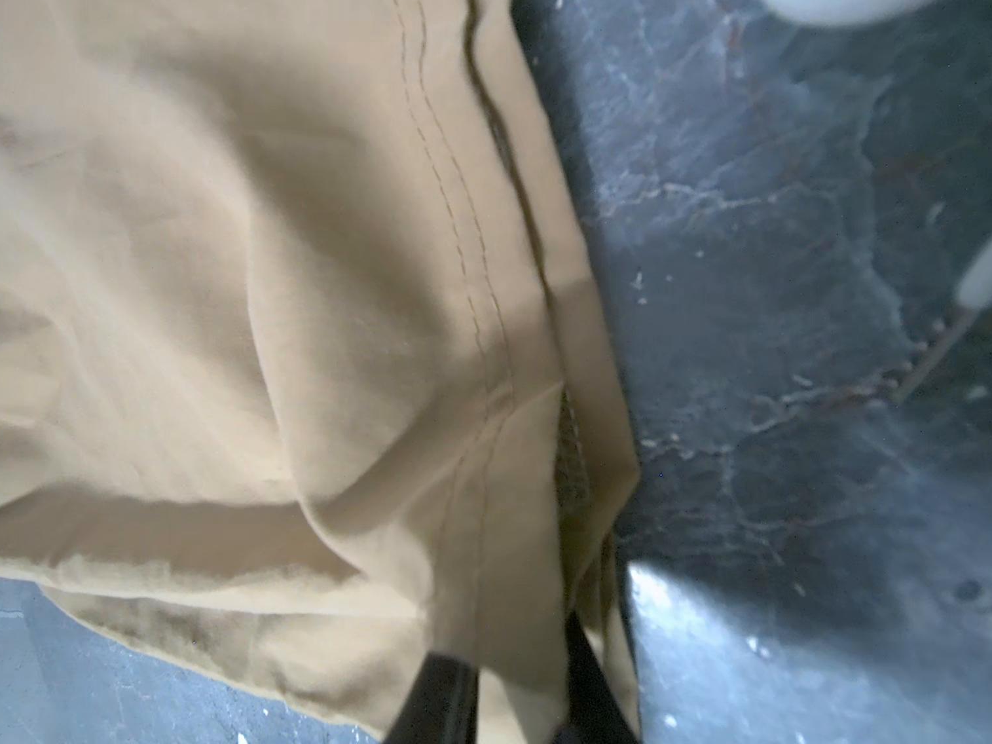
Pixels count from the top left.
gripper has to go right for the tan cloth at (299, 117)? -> no
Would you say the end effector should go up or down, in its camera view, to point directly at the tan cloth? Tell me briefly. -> Up.
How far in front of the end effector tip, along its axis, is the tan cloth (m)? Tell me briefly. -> Approximately 0.058 meters.
